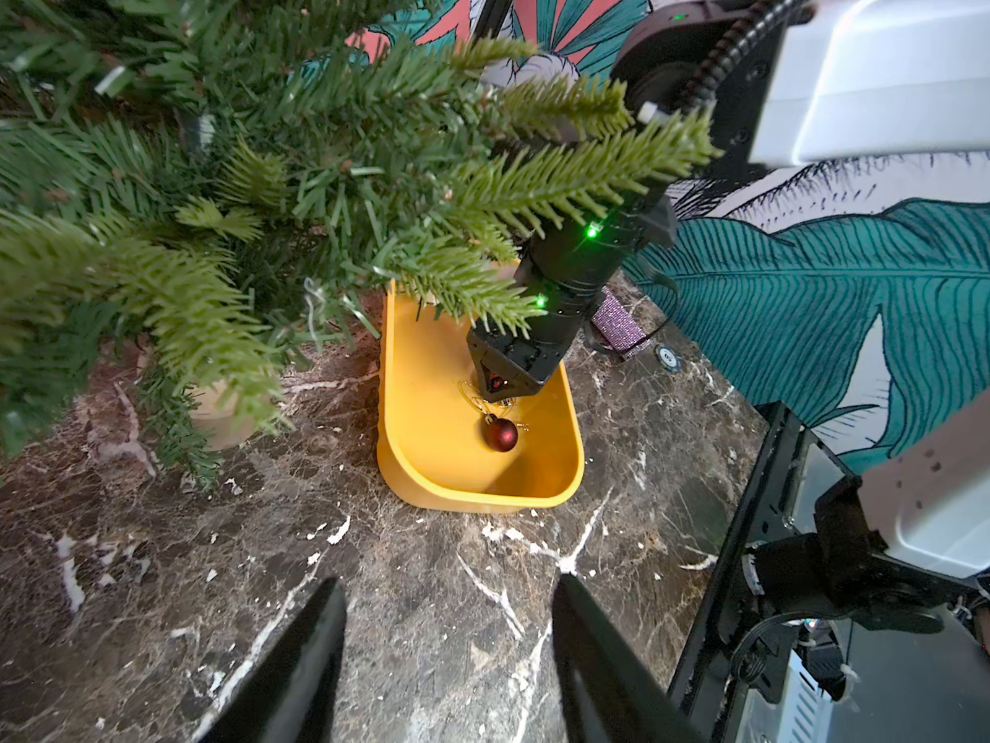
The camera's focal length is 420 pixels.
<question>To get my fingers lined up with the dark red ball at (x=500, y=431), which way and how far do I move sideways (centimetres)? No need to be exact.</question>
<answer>Right 5 cm.</answer>
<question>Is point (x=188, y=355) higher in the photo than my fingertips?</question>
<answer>Yes.</answer>
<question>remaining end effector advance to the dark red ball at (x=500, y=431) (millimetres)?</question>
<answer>232 mm.</answer>
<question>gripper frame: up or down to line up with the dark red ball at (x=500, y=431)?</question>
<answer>Down.</answer>
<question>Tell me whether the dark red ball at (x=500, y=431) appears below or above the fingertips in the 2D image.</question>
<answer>Above.</answer>
